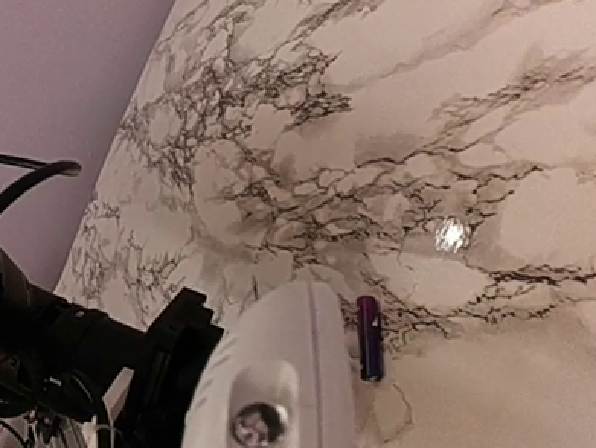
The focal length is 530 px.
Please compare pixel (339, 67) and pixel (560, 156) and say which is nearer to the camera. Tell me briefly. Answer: Checking pixel (339, 67) against pixel (560, 156), the one with less depth is pixel (560, 156).
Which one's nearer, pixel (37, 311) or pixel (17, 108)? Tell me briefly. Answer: Of pixel (17, 108) and pixel (37, 311), the one nearer the lens is pixel (37, 311).
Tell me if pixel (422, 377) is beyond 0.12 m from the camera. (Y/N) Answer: Y
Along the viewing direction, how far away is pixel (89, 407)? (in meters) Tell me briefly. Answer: Seen from the camera, pixel (89, 407) lies at a depth of 0.211 m.
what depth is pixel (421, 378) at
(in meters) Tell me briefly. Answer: Relative to the camera, pixel (421, 378) sits at a depth of 0.233 m.
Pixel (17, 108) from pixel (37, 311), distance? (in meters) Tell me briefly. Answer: From pixel (17, 108) to pixel (37, 311) it is 0.656 m.
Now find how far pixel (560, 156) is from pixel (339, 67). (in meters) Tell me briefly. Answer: The straight-line distance between pixel (339, 67) and pixel (560, 156) is 0.194 m.
